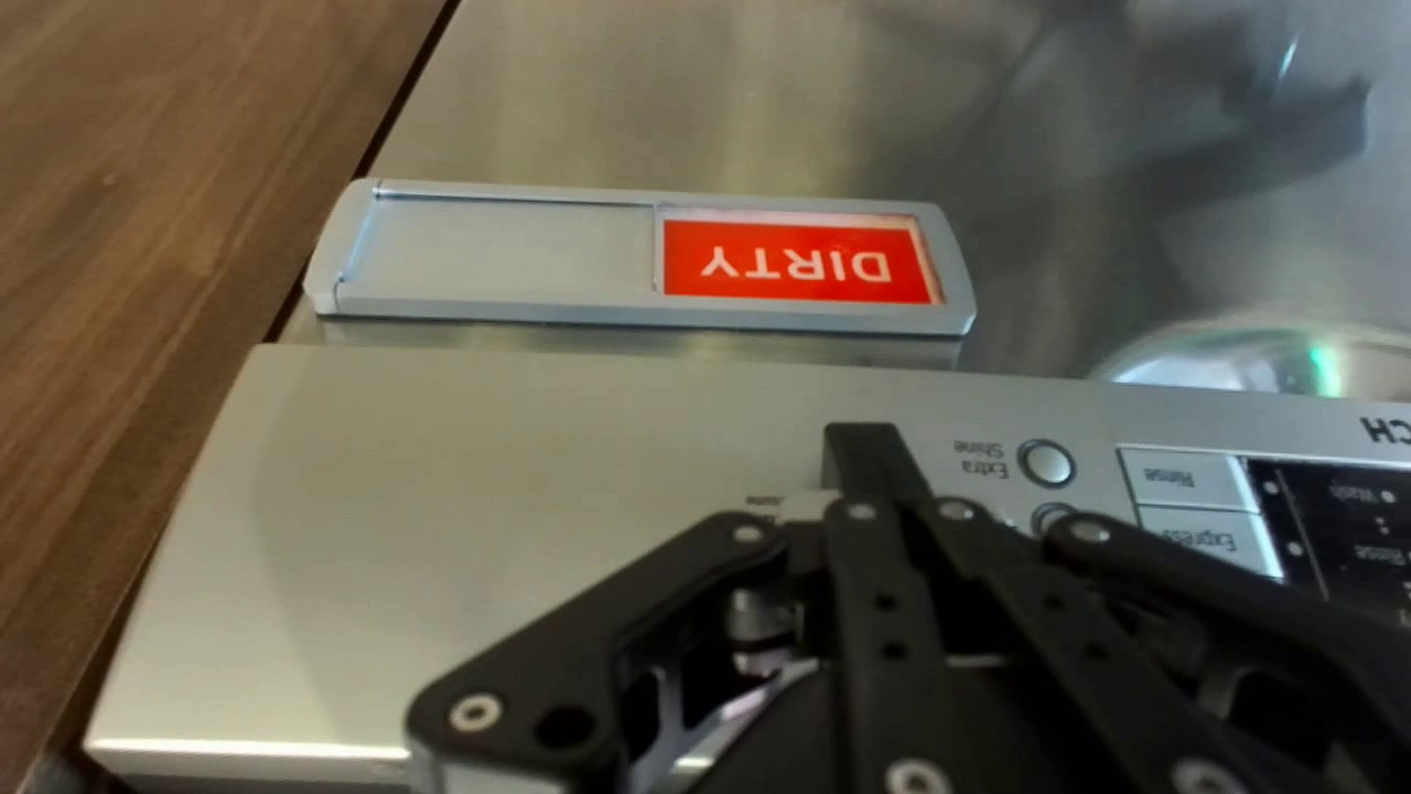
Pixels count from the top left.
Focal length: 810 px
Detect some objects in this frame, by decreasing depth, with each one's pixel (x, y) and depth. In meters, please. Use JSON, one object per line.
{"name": "stainless steel dishwasher", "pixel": [1205, 193], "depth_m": 0.294}
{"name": "dirty dishwasher sign", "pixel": [785, 256], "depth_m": 0.234}

